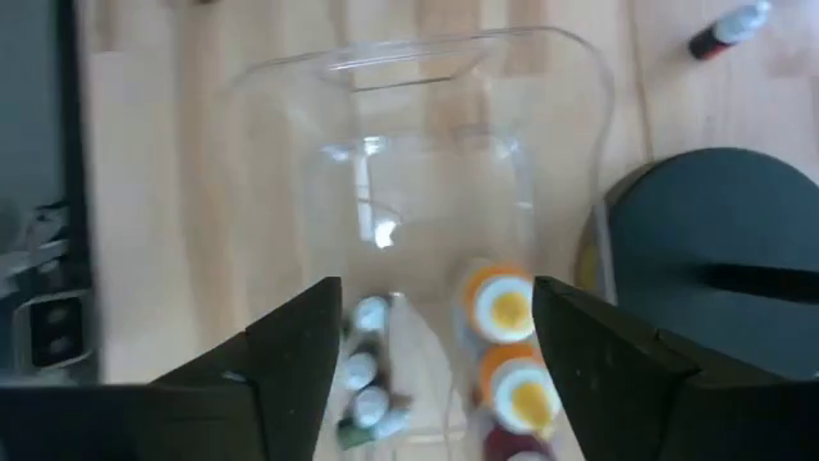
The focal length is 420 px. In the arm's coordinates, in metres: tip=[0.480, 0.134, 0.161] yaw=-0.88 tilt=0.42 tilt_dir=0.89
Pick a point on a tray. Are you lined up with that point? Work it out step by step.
Tray: pixel (422, 167)
Going straight down, the gripper lands at: (446, 273)
Error right in the picture ≈ -0.015 m
Error up in the picture ≈ 0.070 m
Picture right, in the arm's axes = (cos(yaw), sin(yaw)) = (cos(-0.88), sin(-0.88)) = (0.637, -0.771)
Picture up, in the arm's axes = (-sin(yaw), cos(yaw)) = (0.771, 0.637)
Move = error right · picture right + error up · picture up = -0.015 · (0.637, -0.771) + 0.070 · (0.771, 0.637) = (0.044, 0.056) m
Goal = tip + move = (0.480, 0.134) + (0.044, 0.056) = (0.524, 0.190) m
Length of the move = √(0.044² + 0.056²) = 0.071 m
Lined up (within 0.02 m)? 0.071 ≥ 0.02, so no
